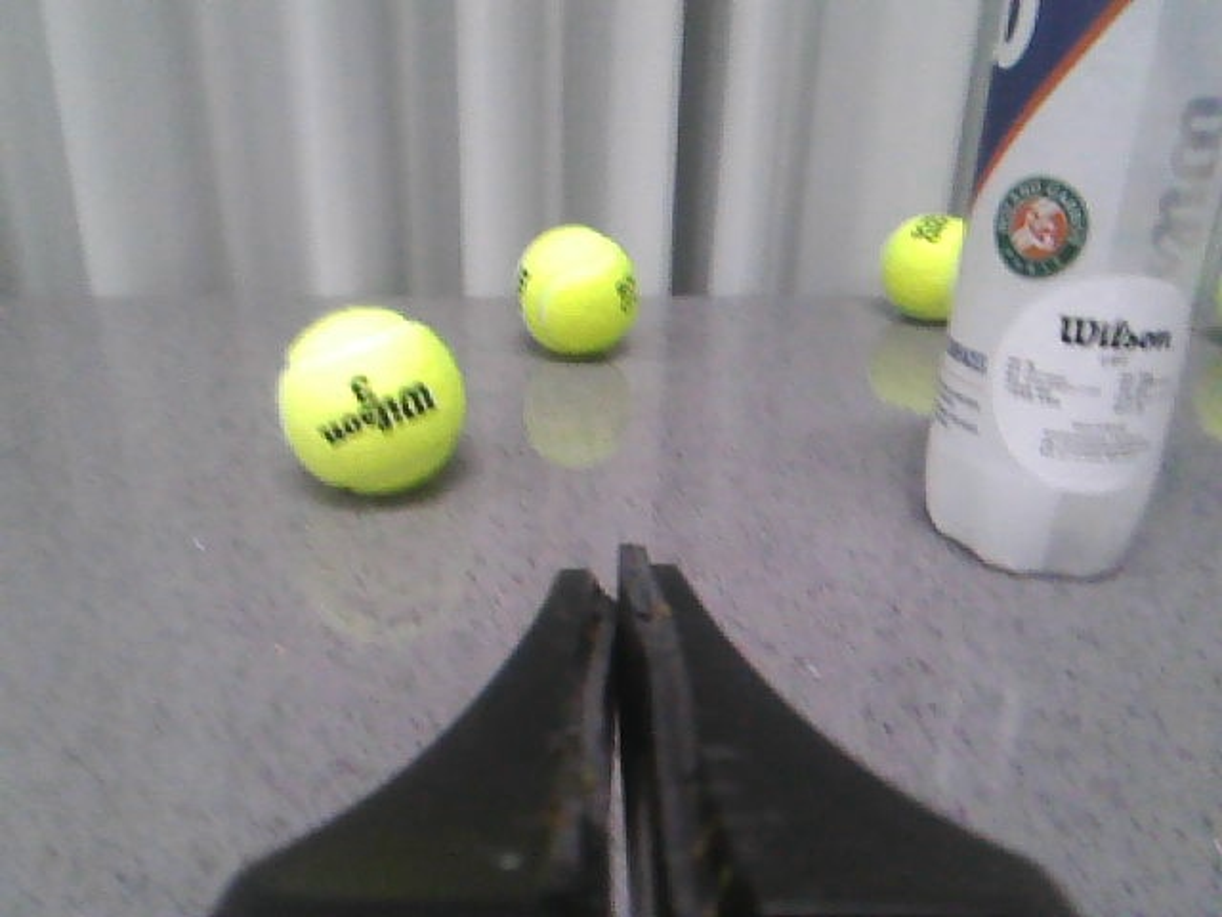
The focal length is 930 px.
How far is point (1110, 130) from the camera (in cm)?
26.7
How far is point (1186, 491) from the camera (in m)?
0.382
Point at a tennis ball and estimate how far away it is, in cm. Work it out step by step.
Position in the image: (371, 400)
Edge pixels: (282, 374), (460, 425)
Span in pixels = √((460 − 282)² + (425 − 374)²) = 185 px
Physical span ≈ 6.7 cm
Distance = focal length × physical span ÷ span in pixels = 930 × 6.7 ÷ 185 = 33.7 cm
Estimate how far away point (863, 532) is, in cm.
34.4
